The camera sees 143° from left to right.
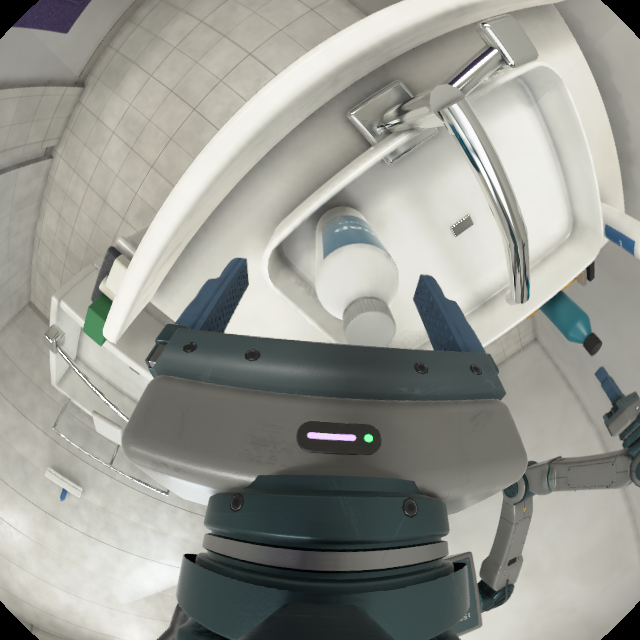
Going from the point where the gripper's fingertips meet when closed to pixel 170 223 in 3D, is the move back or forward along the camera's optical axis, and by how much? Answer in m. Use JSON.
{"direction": "forward", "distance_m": 0.035}

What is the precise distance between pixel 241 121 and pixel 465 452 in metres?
0.23

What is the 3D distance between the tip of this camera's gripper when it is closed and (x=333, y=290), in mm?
30

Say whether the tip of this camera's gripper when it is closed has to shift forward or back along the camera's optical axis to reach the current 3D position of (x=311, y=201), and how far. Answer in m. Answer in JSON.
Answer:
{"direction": "forward", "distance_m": 0.101}

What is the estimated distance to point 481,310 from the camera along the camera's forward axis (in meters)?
0.40

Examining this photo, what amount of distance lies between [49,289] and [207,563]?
8.594 ft

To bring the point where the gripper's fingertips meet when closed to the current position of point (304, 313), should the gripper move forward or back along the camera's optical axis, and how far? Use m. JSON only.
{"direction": "forward", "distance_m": 0.161}

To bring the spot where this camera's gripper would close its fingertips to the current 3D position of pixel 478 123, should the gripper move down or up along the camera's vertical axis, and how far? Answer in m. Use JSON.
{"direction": "up", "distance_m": 0.114}

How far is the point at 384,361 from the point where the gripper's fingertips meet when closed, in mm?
96

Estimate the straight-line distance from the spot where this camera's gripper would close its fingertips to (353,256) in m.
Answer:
0.04

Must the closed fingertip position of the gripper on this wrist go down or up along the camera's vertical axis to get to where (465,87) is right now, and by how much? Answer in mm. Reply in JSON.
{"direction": "up", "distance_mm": 157}

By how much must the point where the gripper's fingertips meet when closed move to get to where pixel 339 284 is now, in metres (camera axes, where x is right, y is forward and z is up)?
(0.006, 0.025, -0.001)

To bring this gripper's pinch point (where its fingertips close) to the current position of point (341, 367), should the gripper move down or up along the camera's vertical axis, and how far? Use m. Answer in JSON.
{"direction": "down", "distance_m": 0.040}

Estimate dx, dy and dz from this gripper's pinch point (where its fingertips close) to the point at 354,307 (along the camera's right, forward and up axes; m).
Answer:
(0.014, 0.002, -0.019)

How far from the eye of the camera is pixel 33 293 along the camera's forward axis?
1.30 meters

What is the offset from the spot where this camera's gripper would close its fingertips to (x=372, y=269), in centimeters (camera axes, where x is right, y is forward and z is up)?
(3.0, 2.1, 1.0)

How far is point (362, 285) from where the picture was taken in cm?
17.8

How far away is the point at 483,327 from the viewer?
380 mm

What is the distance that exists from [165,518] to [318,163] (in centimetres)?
266.8

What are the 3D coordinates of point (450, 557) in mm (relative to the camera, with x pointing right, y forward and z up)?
(355, 417, -646)
